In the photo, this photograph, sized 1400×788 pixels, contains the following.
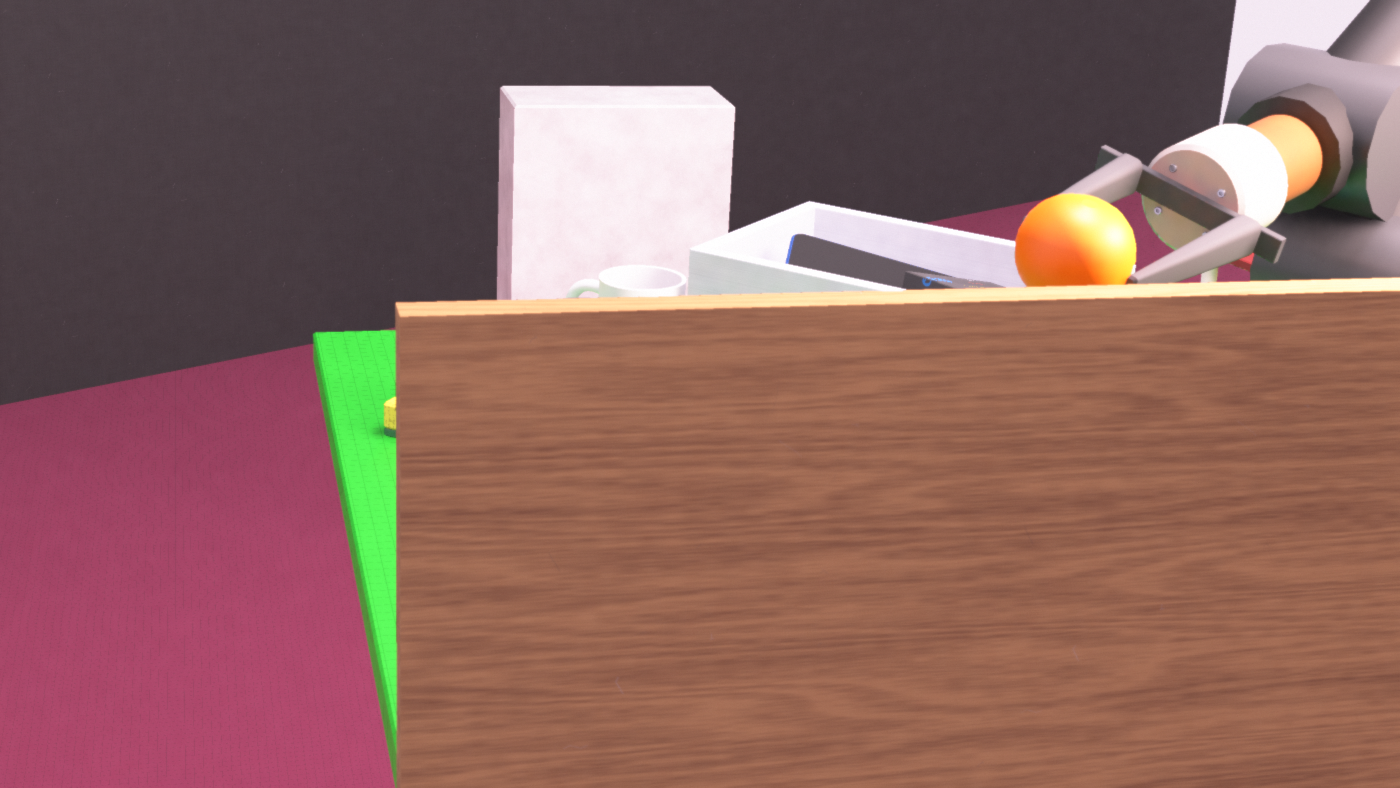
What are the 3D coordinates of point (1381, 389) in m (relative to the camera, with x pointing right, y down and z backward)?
(0.343, -0.002, -1.015)

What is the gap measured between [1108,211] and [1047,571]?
213 mm

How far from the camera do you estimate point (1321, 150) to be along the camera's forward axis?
126.6cm

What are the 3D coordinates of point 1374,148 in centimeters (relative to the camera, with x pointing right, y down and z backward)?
(42.3, -15.4, -126.6)

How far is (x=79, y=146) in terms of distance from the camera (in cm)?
408.7

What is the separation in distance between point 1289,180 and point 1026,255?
236 millimetres

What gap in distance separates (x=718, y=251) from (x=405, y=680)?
0.73 m

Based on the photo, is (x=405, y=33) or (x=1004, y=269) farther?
(x=405, y=33)

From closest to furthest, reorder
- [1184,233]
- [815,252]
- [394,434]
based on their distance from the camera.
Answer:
[1184,233] < [394,434] < [815,252]

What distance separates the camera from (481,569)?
93.1cm

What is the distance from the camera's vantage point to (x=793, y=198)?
549.1 centimetres

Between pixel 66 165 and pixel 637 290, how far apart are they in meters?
2.78

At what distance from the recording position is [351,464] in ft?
4.82

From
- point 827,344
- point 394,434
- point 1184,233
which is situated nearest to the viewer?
point 827,344

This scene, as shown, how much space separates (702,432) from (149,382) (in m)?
3.57

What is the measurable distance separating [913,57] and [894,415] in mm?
4813

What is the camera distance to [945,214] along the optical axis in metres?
5.93

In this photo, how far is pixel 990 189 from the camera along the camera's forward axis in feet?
19.80

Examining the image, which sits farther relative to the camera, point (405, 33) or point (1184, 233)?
point (405, 33)

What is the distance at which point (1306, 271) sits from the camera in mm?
1320

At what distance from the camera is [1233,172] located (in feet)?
3.87

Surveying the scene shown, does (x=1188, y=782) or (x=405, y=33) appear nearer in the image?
(x=1188, y=782)

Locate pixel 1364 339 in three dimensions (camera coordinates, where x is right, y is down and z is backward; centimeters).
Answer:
(33.0, -2.7, -100.2)
